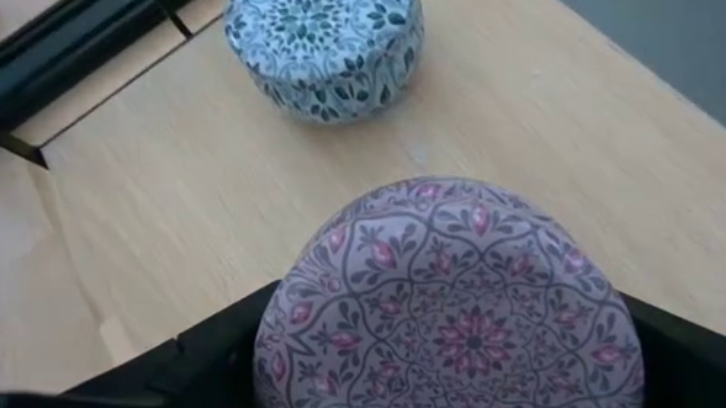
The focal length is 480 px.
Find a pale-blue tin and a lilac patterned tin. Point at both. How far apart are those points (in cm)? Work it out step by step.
Pale-blue tin: at (325, 25), depth ~ 13.3 cm
Lilac patterned tin: at (446, 332), depth ~ 7.3 cm
Offset in the image plane ~ 7.6 cm
Depth offset = 13.3 - 7.3 = 6.0 cm
Straight-line distance = sqrt(offset in the image plane**2 + depth offset**2) = sqrt(7.6**2 + 6.0**2) = 9.7 cm
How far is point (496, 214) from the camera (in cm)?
7.1
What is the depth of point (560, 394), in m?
0.073
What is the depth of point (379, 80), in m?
0.141
